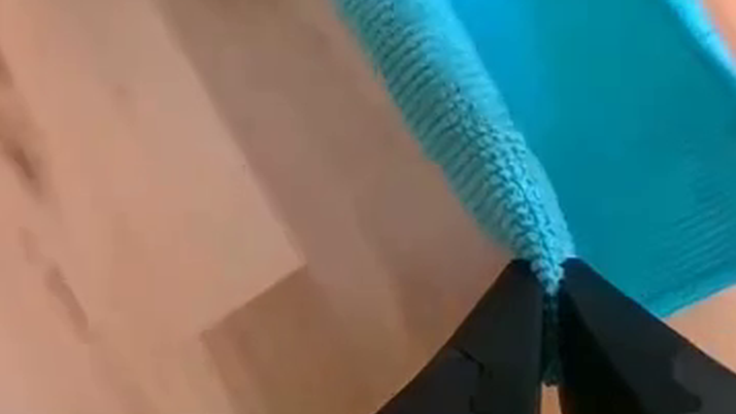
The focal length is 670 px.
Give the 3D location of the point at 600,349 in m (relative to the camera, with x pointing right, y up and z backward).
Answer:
(0.026, -0.016, -0.071)

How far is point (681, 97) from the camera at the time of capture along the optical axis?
14.9 centimetres

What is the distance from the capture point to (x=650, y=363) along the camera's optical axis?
6.6 centimetres

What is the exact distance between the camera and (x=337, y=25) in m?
0.180

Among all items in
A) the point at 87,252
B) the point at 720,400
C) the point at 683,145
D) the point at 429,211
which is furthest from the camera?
the point at 87,252

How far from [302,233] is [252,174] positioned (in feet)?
0.068

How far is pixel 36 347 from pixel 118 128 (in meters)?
0.059

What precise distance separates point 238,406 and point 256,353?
1.3 cm

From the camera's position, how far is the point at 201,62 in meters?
0.188

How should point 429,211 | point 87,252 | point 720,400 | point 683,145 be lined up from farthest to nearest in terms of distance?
point 87,252 → point 429,211 → point 683,145 → point 720,400

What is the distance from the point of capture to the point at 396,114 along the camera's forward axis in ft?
0.567

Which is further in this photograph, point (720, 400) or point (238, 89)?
point (238, 89)

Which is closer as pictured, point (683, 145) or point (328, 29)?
point (683, 145)

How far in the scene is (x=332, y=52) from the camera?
0.180m

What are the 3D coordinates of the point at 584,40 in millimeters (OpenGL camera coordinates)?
(54, 42, -158)

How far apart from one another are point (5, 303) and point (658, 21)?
18.2cm

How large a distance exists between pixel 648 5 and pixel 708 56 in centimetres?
2.0

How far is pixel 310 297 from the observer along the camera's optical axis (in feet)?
0.564

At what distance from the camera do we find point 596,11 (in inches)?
6.21

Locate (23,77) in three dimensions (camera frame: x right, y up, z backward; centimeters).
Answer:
(-9.3, 3.6, -20.0)

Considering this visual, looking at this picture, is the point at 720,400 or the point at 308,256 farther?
the point at 308,256

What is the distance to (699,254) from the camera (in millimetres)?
142

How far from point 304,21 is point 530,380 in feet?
0.456
